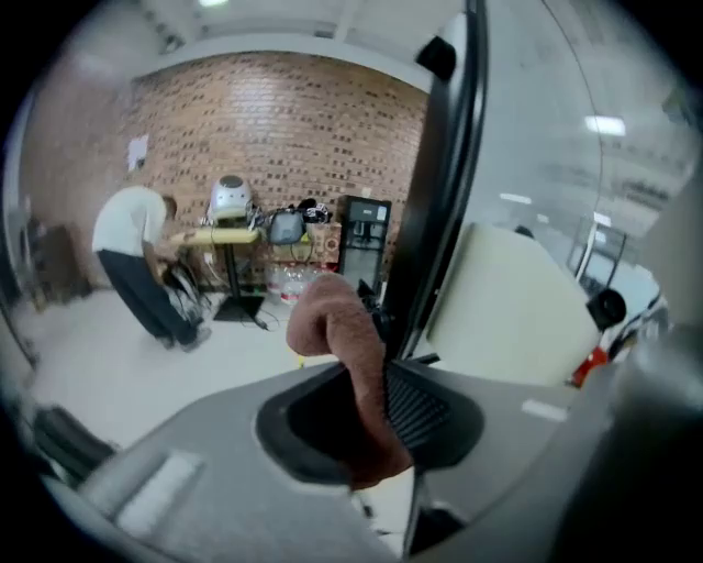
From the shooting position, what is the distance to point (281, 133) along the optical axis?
105.8 centimetres

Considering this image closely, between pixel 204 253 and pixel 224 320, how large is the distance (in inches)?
28.30

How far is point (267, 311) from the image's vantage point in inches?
53.53

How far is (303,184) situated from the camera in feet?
4.288

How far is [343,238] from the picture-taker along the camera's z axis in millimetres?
1240

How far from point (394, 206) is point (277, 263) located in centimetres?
127.0

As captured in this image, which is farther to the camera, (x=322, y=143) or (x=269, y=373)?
(x=322, y=143)

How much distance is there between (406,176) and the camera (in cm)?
152.6

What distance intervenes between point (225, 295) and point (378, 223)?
1647 millimetres

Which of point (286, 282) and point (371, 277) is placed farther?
point (371, 277)

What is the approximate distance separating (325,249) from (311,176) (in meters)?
0.707

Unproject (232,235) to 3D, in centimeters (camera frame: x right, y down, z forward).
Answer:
(-77.2, -27.6, 84.7)

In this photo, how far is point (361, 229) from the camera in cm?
124.0

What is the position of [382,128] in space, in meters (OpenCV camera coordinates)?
(0.225, -1.468, 1.247)

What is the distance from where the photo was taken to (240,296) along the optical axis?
1268mm

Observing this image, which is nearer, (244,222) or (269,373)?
(269,373)

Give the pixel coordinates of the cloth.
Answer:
(334, 326)

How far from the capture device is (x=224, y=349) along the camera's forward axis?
3.011ft
